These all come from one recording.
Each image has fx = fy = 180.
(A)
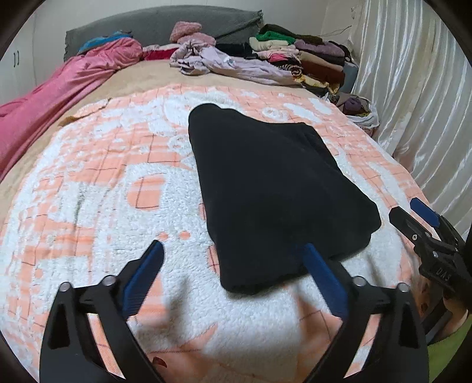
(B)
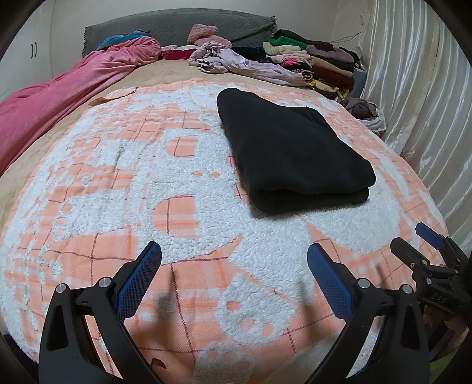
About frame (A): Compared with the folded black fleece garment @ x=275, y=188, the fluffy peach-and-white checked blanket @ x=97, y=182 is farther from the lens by 4.6 centimeters.
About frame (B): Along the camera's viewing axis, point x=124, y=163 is 21.4 centimeters out.
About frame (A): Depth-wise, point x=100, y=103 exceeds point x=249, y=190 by 23.7 centimeters.
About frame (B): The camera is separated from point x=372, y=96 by 123.4 centimeters.
